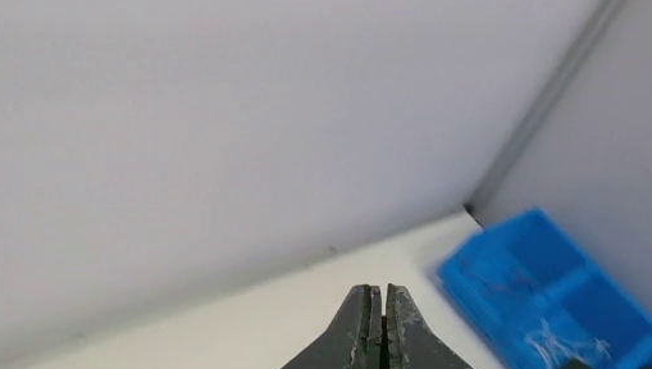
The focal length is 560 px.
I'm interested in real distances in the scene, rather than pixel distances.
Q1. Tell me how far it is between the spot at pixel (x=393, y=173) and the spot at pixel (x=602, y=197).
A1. Approx. 15.1 inches

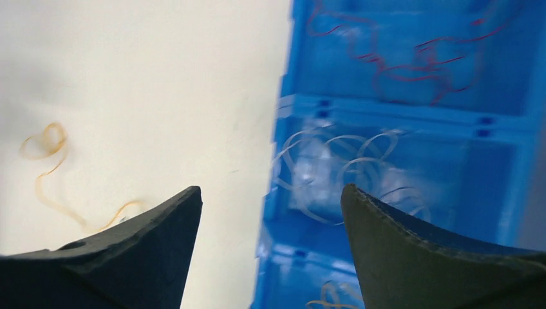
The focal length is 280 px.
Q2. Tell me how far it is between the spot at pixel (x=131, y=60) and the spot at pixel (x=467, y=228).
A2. Approx. 21.2 inches

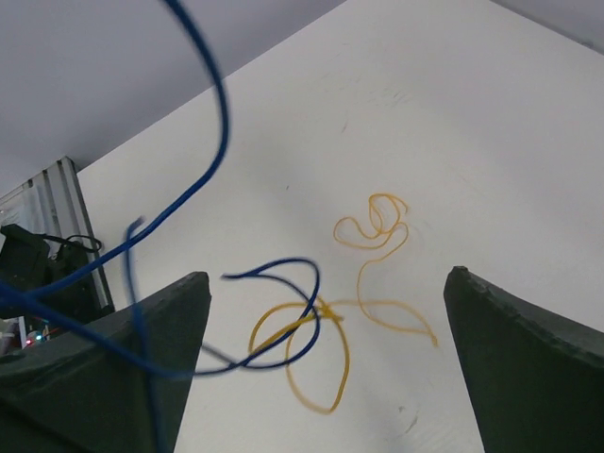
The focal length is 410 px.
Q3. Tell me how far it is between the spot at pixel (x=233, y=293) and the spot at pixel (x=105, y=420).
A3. Approx. 16.1 inches

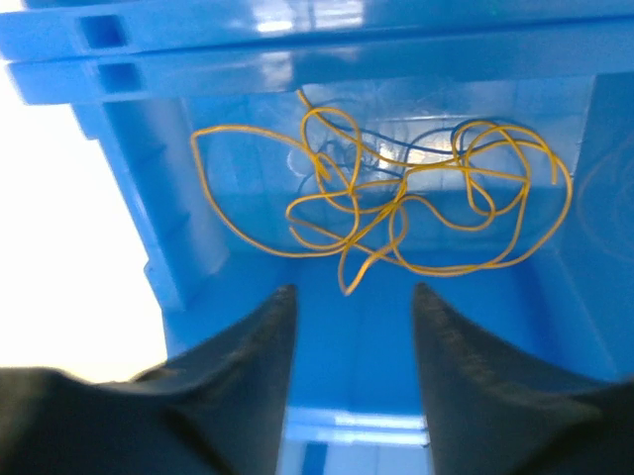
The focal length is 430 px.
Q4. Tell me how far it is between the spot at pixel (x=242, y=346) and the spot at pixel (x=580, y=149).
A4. Approx. 7.7 inches

